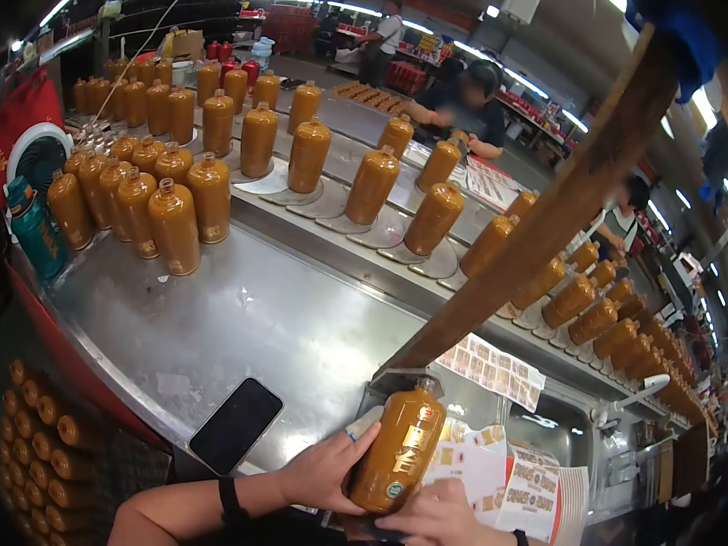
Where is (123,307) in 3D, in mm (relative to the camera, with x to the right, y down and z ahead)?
(-435, 62, 366)

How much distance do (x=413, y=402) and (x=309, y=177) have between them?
52.7 centimetres

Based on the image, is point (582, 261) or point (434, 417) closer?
point (434, 417)

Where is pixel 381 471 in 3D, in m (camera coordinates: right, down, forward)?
(0.021, 0.232, 0.268)

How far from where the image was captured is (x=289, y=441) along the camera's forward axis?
34.8 cm

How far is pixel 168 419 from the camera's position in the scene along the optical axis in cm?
29.3

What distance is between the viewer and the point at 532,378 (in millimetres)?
557

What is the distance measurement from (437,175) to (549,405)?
28.10 inches

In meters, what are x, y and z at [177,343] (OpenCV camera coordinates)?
(-0.311, 0.118, 0.382)

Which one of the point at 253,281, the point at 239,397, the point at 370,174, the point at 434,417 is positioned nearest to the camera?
the point at 434,417

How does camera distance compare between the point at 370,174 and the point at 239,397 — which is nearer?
the point at 239,397

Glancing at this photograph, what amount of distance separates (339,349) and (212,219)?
1.110ft

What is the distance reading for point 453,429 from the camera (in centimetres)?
42.4

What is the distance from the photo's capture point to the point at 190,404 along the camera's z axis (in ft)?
1.068

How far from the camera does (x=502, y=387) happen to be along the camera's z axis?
521 millimetres

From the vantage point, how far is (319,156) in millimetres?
594

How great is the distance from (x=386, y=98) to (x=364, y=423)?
237.6 cm

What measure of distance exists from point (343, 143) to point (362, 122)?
0.316 meters

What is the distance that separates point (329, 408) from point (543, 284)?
60.6 cm

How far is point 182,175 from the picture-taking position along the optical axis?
41.3 centimetres

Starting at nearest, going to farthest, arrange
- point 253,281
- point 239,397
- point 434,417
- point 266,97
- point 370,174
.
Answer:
point 434,417 < point 239,397 < point 253,281 < point 370,174 < point 266,97

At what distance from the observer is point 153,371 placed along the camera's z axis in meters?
0.327

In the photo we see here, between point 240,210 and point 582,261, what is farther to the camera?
point 582,261
